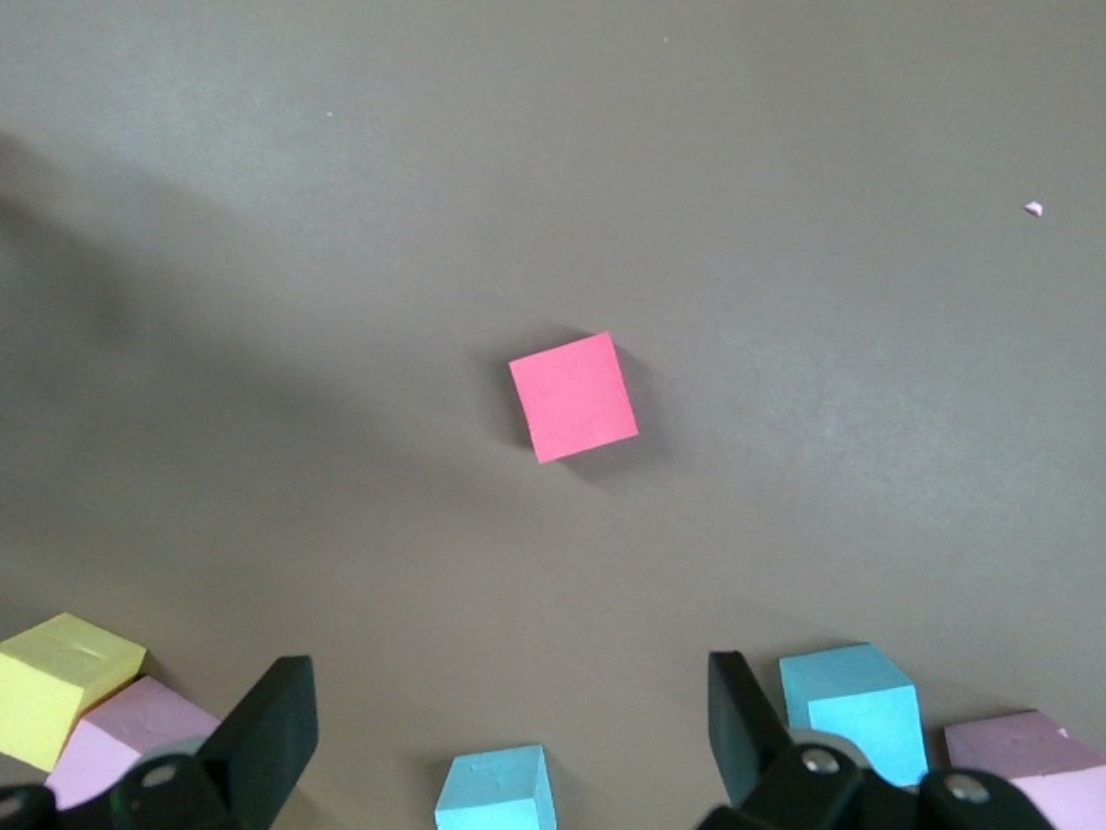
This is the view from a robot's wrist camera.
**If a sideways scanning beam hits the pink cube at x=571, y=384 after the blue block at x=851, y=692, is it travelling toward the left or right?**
left

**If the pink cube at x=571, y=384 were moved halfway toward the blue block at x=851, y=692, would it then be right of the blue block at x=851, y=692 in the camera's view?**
no

